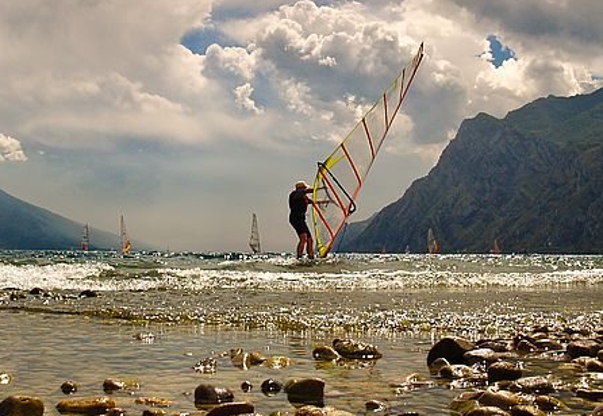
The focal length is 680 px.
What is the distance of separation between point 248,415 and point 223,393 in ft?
2.73

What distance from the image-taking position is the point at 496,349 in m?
13.4

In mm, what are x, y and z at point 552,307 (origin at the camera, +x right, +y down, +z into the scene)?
(8739, 3450, 23693)

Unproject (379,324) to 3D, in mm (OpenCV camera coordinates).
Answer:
(2117, 3166, 18582)

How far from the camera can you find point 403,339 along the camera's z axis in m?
15.7

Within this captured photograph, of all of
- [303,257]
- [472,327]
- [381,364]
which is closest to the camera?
[381,364]

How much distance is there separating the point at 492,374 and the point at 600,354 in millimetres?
2947

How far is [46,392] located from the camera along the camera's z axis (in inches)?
376

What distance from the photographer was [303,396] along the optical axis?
940 centimetres

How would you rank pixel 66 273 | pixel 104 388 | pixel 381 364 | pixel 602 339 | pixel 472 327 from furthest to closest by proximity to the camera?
1. pixel 66 273
2. pixel 472 327
3. pixel 602 339
4. pixel 381 364
5. pixel 104 388

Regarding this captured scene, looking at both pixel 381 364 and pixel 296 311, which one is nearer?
pixel 381 364

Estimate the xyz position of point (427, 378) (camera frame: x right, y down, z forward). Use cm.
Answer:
(201, 271, 1086)

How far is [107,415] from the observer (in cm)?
828

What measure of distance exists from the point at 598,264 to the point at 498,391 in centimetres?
6608

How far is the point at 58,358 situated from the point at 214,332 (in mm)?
4710

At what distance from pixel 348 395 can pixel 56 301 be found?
720 inches

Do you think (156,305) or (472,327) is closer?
(472,327)

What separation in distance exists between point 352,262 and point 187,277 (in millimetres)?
25646

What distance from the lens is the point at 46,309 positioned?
71.8 ft

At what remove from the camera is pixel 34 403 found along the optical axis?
7925mm

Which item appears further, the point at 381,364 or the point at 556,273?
the point at 556,273

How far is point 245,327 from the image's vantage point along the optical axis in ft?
58.3

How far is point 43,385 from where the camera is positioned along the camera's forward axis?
32.9 feet
